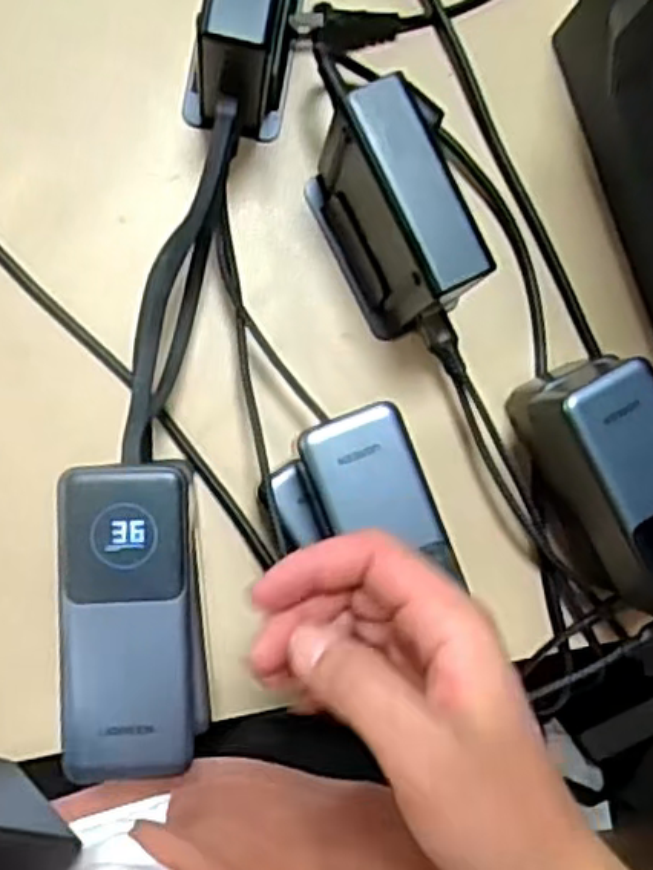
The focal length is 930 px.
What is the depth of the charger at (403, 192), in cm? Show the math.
Edge pixels: (345, 94), (452, 308)
Real size ≈ 12.8 cm
Size in pixels = √((452 − 345)² + (308 − 94)²) = 239 px
Depth = focal length × real size ÷ size in pixels = 930 × 12.8 ÷ 239 = 49.8 cm
